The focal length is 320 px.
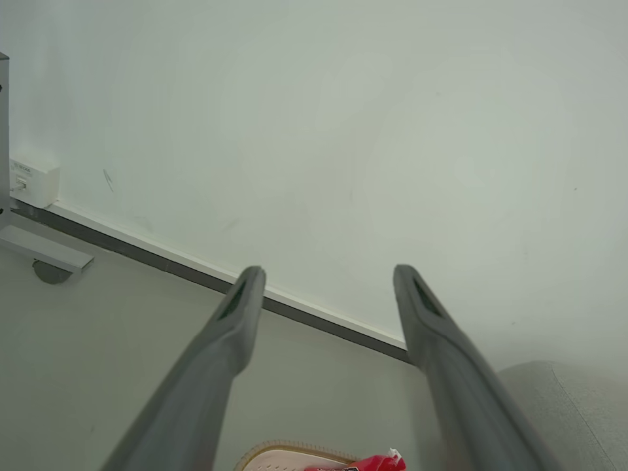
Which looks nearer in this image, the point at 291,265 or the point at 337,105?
the point at 337,105

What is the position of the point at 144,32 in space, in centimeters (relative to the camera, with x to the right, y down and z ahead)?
(-28.5, -34.4, 54.3)

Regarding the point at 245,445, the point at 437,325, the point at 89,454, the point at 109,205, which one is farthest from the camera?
the point at 109,205

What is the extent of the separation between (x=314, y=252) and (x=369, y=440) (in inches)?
16.43

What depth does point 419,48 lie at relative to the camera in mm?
533

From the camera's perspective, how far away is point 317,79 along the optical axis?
1.851ft

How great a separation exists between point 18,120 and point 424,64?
77.8 centimetres

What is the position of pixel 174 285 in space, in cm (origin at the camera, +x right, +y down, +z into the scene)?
(-32.6, 11.8, 74.9)

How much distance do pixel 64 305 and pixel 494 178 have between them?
870 mm

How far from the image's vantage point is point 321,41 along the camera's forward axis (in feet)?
1.763

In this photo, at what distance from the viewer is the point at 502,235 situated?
68.4cm

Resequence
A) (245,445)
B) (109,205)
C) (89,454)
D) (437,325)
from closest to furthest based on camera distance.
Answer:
1. (437,325)
2. (89,454)
3. (245,445)
4. (109,205)

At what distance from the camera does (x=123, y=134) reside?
0.626m

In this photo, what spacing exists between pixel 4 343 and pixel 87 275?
199 millimetres

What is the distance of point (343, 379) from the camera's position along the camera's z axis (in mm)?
737

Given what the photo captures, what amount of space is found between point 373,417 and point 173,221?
0.627 m

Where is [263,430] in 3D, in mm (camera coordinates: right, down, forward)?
(-93, 357, 563)

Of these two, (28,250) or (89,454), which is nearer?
(89,454)

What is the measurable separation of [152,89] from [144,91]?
0.016 metres

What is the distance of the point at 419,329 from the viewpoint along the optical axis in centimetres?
8.0

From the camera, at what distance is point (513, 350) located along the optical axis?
0.848 metres

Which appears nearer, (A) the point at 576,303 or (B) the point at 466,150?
(B) the point at 466,150

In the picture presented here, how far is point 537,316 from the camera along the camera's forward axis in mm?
787
